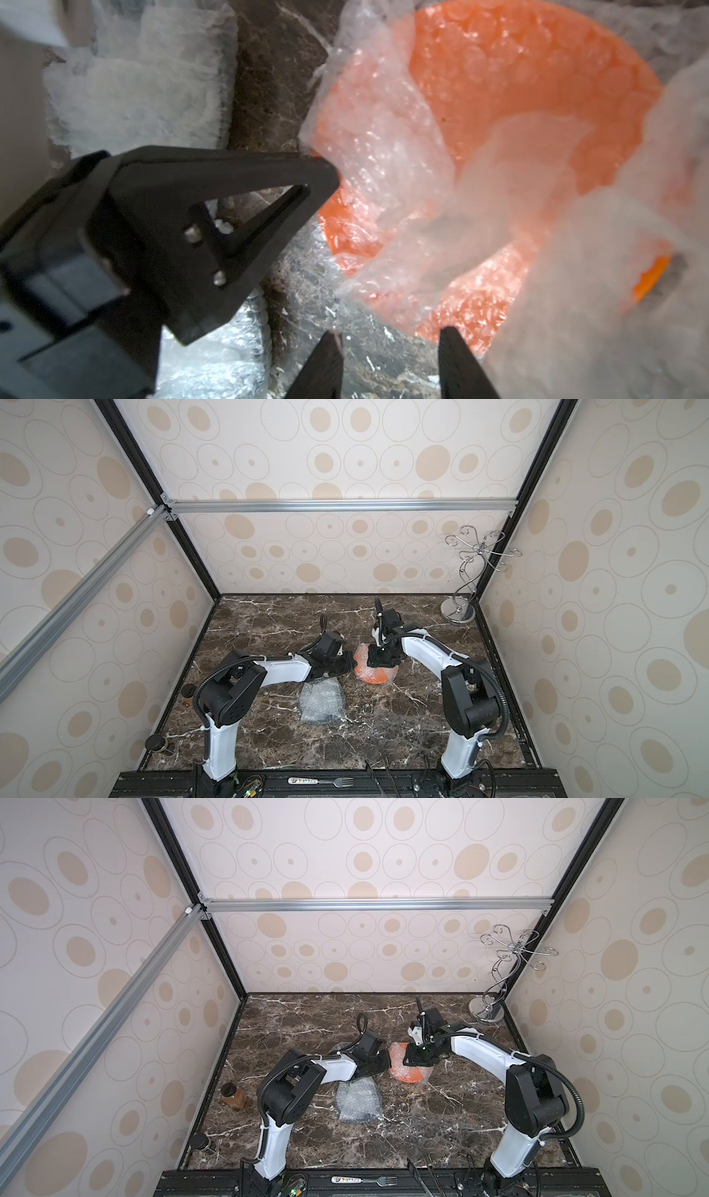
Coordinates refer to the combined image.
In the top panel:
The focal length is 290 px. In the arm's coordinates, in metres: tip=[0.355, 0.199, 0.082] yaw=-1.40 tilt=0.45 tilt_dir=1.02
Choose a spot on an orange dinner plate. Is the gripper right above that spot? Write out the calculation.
Orange dinner plate: at (529, 70)
Spot straight below the gripper: (435, 254)
Error right in the image: about 0.038 m
Error up in the image: about 0.086 m
Image right, in the arm's axes = (cos(yaw), sin(yaw)) = (cos(-1.40), sin(-1.40)) = (0.170, -0.985)
Image up, in the arm's axes = (-sin(yaw), cos(yaw)) = (0.985, 0.170)
Move = error right * image right + error up * image up = 0.038 * (0.170, -0.985) + 0.086 * (0.985, 0.170) = (0.091, -0.023) m
New position = tip + move = (0.355, 0.199) + (0.091, -0.023) = (0.446, 0.176) m
Length of the move = sqrt(0.091^2 + (-0.023)^2) = 0.094 m
Lined up (within 0.02 m)? 0.094 >= 0.02, so no
